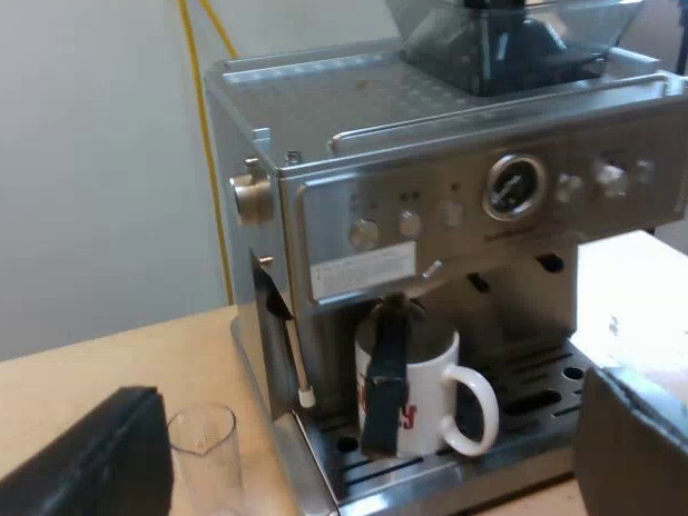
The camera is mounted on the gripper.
camera range to pixel [293, 505] - 22.3 inches
the espresso machine at pixel [453, 201] depth value - 16.4 inches
nearest pick (the dark handle at pixel [385, 369], the white mug at pixel [430, 387]) - the dark handle
the bean hopper at pixel [509, 30] to the dark handle at pixel [385, 369] dist - 9.2 inches
depth to pixel [258, 215] - 17.2 inches
greater camera distance (pixel [539, 406], the bean hopper at pixel [509, 30]) - pixel [539, 406]
